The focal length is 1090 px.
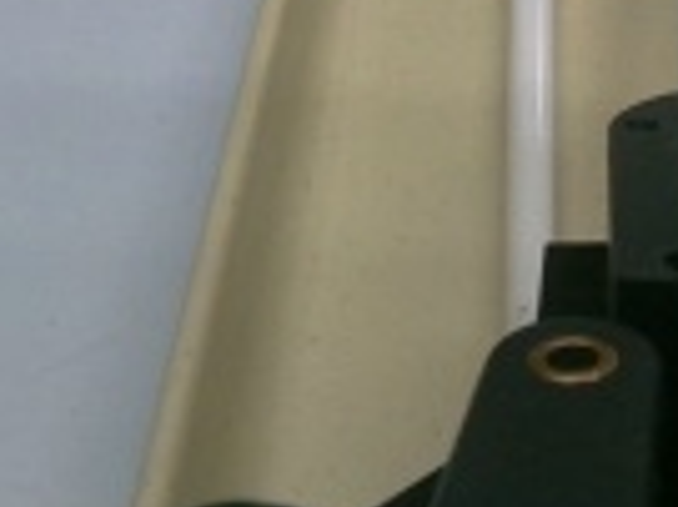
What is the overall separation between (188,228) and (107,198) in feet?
0.034

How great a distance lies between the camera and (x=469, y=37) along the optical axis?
0.146 m

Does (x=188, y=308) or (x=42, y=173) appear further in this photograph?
(x=42, y=173)

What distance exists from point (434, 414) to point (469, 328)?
11 mm

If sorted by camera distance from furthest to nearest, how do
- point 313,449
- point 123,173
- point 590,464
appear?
point 123,173, point 313,449, point 590,464

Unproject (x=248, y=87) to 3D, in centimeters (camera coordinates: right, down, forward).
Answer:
(-1.0, -1.9, 12.7)

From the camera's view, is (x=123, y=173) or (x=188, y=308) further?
(x=123, y=173)

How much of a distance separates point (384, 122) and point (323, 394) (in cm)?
3.7

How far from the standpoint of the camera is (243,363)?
122 mm

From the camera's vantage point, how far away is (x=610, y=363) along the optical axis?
69mm

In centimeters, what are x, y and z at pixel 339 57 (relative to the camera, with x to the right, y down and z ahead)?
(0.0, -2.5, 14.4)

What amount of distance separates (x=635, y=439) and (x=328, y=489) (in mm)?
52

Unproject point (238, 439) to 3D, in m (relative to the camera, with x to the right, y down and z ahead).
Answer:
(-0.009, 0.019, 0.119)

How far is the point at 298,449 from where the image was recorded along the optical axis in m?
0.114

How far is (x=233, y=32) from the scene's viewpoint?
155 millimetres

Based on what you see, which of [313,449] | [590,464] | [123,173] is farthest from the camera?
[123,173]

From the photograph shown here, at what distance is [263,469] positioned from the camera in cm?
11.4

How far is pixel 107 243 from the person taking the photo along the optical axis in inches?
5.34

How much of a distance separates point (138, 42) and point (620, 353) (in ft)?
0.336

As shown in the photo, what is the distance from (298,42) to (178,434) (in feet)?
0.171

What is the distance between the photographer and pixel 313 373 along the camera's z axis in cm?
11.9

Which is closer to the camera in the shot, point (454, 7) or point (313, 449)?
point (313, 449)

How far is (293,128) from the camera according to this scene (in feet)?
0.438
